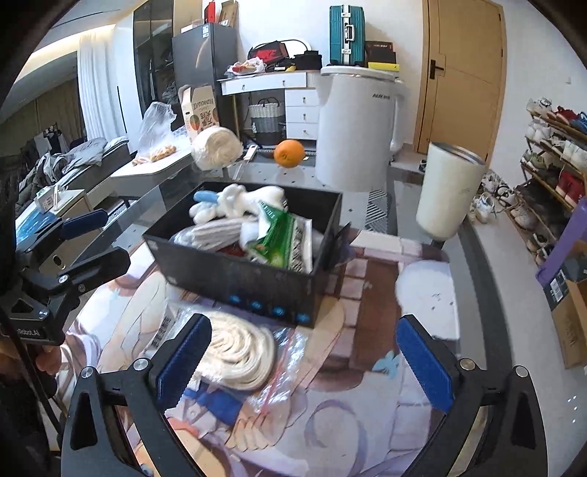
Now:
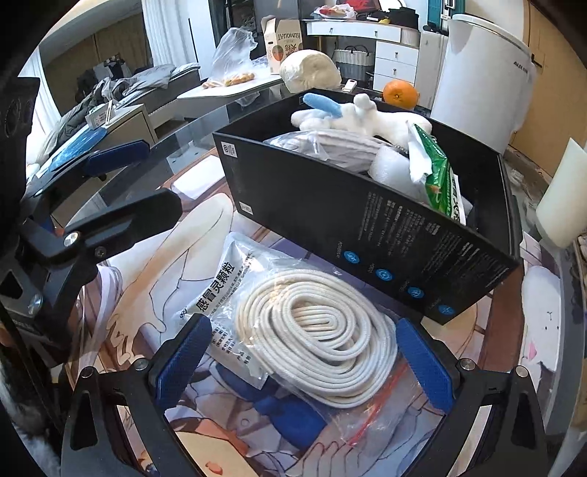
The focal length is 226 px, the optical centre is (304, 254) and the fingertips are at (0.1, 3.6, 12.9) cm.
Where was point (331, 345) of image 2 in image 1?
[228, 352]
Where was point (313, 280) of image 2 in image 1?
[214, 318]
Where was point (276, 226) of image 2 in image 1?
[191, 289]
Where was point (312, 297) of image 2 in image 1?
[212, 326]
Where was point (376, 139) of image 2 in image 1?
[244, 215]
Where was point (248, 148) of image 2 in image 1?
[162, 244]
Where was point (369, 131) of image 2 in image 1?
[239, 211]
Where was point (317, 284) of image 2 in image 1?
[216, 320]
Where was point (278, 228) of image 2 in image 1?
[193, 290]
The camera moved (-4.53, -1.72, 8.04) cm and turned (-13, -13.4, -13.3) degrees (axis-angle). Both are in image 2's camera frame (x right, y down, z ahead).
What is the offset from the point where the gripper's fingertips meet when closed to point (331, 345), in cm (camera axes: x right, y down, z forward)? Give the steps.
In image 1: (228, 352)
Lens distortion: too large to triangulate
Depth ≈ 10.3 cm
Right of the camera ≈ 1.3 cm
Down from the camera ≈ 4.4 cm
Offset = (right, down, depth) - fingertips = (1.3, 4.4, 10.3) - (0.1, 3.6, 12.9) = (1.2, 0.8, -2.6) cm
Is that point where the fingertips would close? maybe
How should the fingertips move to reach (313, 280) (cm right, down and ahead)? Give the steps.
In image 1: (214, 318)
Lens distortion: too large to triangulate
Depth ≈ 11.8 cm
Right of the camera = (x - centre x) * depth / focal length = (313 - 304) * 11.8 / 226 = 0.5 cm
Down from the camera = (y - centre y) * depth / focal length = (280 - 254) * 11.8 / 226 = 1.4 cm
Offset = (right, down, depth) - fingertips = (0.5, 1.4, 11.8) - (0.1, 3.6, 12.9) = (0.4, -2.2, -1.1) cm
Is that point where the fingertips would close? no
